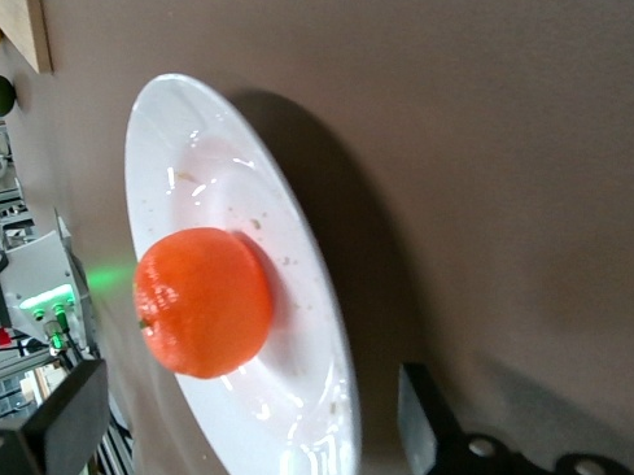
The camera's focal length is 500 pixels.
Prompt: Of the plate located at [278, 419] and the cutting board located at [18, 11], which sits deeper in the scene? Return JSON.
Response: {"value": "cutting board"}

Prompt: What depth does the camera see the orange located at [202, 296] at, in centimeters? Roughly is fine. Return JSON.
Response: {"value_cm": 22}

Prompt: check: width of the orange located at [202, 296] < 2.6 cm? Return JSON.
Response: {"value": false}

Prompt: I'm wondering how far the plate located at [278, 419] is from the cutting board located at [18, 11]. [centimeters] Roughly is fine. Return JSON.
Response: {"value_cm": 61}

